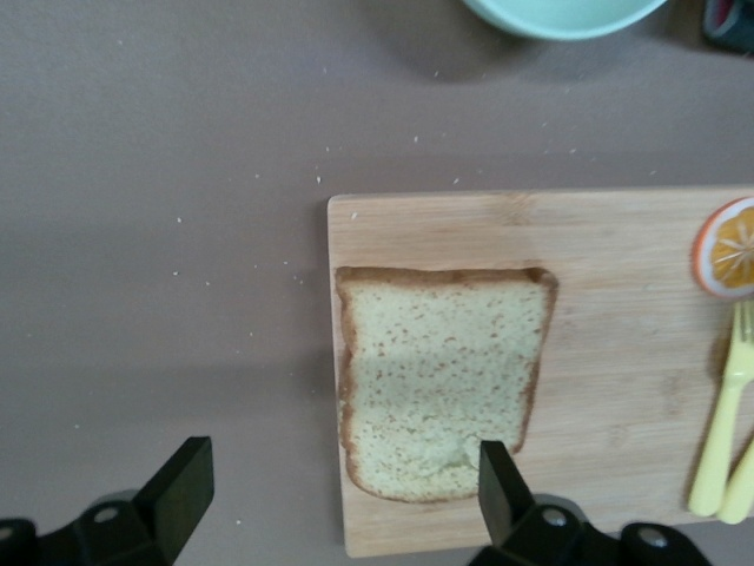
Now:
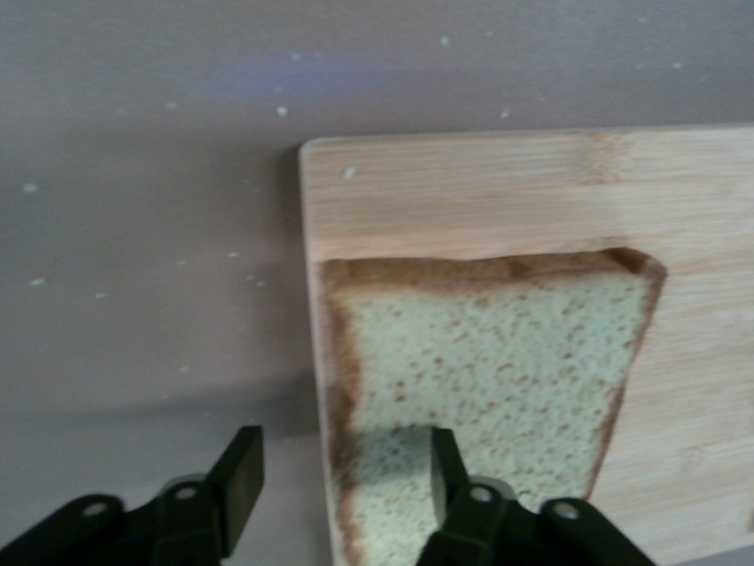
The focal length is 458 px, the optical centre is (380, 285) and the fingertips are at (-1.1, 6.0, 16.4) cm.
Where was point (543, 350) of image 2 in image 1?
[476, 330]
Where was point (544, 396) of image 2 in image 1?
[479, 363]
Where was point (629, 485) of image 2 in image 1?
[567, 451]
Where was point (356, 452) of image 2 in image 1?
[353, 388]
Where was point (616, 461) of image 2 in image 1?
[553, 429]
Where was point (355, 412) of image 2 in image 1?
[352, 360]
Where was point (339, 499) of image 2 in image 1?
[342, 422]
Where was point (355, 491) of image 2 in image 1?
[352, 417]
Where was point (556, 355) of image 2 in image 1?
[485, 334]
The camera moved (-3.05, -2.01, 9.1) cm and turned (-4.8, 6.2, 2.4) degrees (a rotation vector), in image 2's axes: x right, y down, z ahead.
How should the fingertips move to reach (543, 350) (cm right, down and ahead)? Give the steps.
In image 1: (476, 330)
Lens distortion: small
Corrected for the turn = (476, 330) rotated by (4.8, -6.2, -2.4) degrees = (426, 288)
Shift in x = 426 − 543 = -117 px
Pixels from centre = 426 − 380 = 46 px
Depth = (focal length × move right − pixels from centre × move ahead) ÷ shift = (458 × (-3.05) − 46 × 9.1) ÷ (-117) = (-1396.9 − 418.6) ÷ (-117) = -1815.5 ÷ (-117) = 15.5 cm
Right of the camera = (x − centre x) × depth ÷ focal length = (543 − 380) × 15.5 ÷ 458 = 5.5 cm
Down from the camera = (y − centre y) × depth ÷ focal length = (350 − 285) × 15.5 ÷ 458 = 2.2 cm
Offset = (right, down, depth) − fingertips = (5.5, 2.2, 15.5) − (-1.1, 6.0, 16.4) = (6.6, -3.8, -0.9) cm
Is that point where the fingertips would close? no
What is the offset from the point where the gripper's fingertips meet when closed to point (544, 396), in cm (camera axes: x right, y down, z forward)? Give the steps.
In image 1: (479, 363)
Lens distortion: small
Corrected for the turn = (479, 363) rotated by (4.8, -6.2, -2.4) degrees = (430, 320)
Shift in x = 430 − 544 = -114 px
Pixels from centre = 430 − 380 = 50 px
Depth = (focal length × move right − pixels from centre × move ahead) ÷ shift = (458 × (-3.05) − 50 × 9.1) ÷ (-114) = (-1396.9 − 455) ÷ (-114) = -1851.9 ÷ (-114) = 16.2 cm
Right of the camera = (x − centre x) × depth ÷ focal length = (544 − 380) × 16.2 ÷ 458 = 5.8 cm
Down from the camera = (y − centre y) × depth ÷ focal length = (396 − 285) × 16.2 ÷ 458 = 3.9 cm
Offset = (right, down, depth) − fingertips = (5.8, 3.9, 16.2) − (-1.1, 6.0, 16.4) = (6.9, -2.1, -0.2) cm
Is that point where the fingertips would close? no
